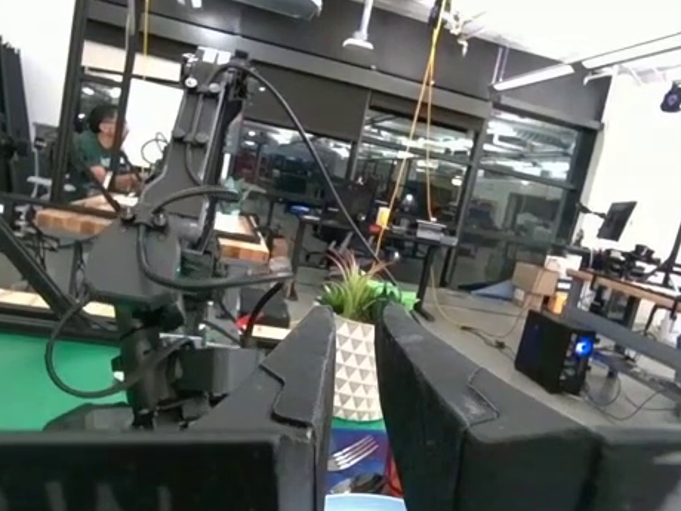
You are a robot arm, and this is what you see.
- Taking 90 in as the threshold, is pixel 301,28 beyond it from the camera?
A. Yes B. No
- A.
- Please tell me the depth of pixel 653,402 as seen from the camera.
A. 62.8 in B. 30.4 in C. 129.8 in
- C.
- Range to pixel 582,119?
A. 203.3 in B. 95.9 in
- A.
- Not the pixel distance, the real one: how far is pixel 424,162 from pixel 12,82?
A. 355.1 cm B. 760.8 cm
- A.
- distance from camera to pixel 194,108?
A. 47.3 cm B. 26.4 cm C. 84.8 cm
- A.
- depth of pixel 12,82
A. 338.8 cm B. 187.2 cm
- A.
